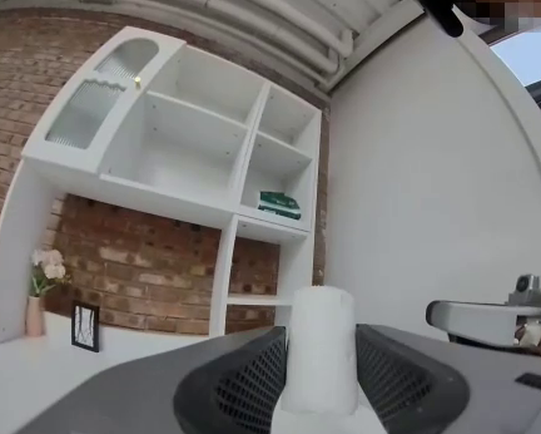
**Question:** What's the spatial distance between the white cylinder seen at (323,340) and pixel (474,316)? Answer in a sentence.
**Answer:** The direct distance between the white cylinder seen at (323,340) and pixel (474,316) works out to 11.4 cm.

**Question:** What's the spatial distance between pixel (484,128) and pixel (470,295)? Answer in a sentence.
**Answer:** The direct distance between pixel (484,128) and pixel (470,295) works out to 63.1 cm.

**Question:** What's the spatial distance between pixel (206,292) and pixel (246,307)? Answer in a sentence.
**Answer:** The direct distance between pixel (206,292) and pixel (246,307) works out to 19.6 cm.

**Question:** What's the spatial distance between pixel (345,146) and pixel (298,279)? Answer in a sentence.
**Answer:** The direct distance between pixel (345,146) and pixel (298,279) works out to 96.1 cm.

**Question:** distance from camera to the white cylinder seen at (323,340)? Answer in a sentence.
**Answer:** From where the picture was taken, the white cylinder seen at (323,340) is about 9.2 cm away.

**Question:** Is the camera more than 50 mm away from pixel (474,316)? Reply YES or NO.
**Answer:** YES.

